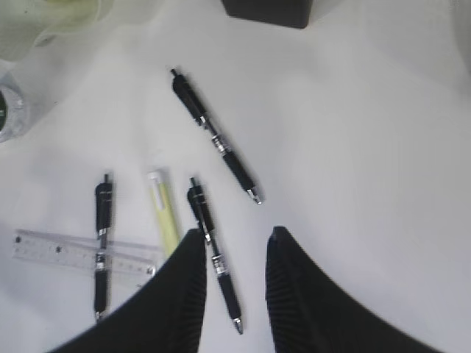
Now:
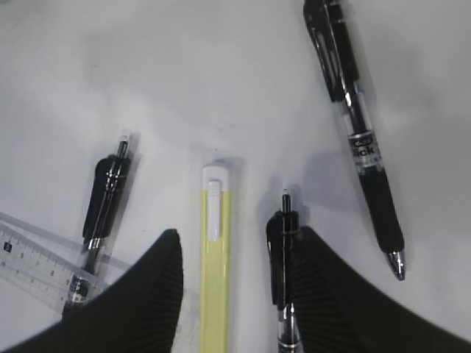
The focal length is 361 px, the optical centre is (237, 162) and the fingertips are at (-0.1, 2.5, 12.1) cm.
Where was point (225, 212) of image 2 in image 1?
[162, 193]
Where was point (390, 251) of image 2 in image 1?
[247, 190]
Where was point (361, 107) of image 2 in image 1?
[212, 124]
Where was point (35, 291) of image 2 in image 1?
[78, 269]
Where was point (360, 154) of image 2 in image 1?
[217, 145]
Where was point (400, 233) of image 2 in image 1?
[249, 178]
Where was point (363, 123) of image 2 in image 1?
[215, 131]
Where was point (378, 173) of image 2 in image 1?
[229, 152]
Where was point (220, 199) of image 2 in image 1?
[158, 188]
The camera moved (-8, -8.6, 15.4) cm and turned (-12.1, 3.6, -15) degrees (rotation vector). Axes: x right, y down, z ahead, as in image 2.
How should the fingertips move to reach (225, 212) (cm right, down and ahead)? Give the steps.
Same point in image 1: (162, 193)
Lens distortion: small
With the camera's turn undone = (162, 193) rotated by (12.1, -3.6, 15) degrees = (142, 93)
Disparity in y = 93 − 212 = -119 px
Pixels from centre = 93 − 162 = -69 px
Depth = (focal length × move down − pixels from centre × move ahead) / disparity = (361 × (-8.6) − (-69) × 15.4) / (-119) = (-3104.6 − (-1062.6)) / (-119) = -2042 / (-119) = 17.2 cm
Right of the camera = (x − centre x) × depth / focal length = (225 − 237) × 17.2 / 361 = -0.6 cm
Down from the camera = (y − centre y) × depth / focal length = (212 − 162) × 17.2 / 361 = 2.4 cm
Offset = (right, down, depth) − fingertips = (-0.6, 2.4, 17.2) − (-0.1, 2.5, 12.1) = (-0.5, -0.1, 5.1) cm
Between the fingers? no
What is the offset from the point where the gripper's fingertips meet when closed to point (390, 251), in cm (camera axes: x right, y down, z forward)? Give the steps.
Same point in image 1: (247, 190)
Lens distortion: small
With the camera's turn undone = (247, 190) rotated by (12.1, -3.6, 15) degrees = (227, 113)
Disparity in x = 227 − 390 = -163 px
Pixels from centre = 227 − 237 = -10 px
Depth = (focal length × move right − pixels from centre × move ahead) / disparity = (361 × (-8) − (-10) × 15.4) / (-163) = (-2888 − (-154)) / (-163) = -2734 / (-163) = 16.8 cm
Right of the camera = (x − centre x) × depth / focal length = (390 − 237) × 16.8 / 361 = 7.1 cm
Down from the camera = (y − centre y) × depth / focal length = (251 − 162) × 16.8 / 361 = 4.1 cm
Offset = (right, down, depth) − fingertips = (7.1, 4.1, 16.8) − (-0.1, 2.5, 12.1) = (7.2, 1.6, 4.7) cm
Between the fingers? no
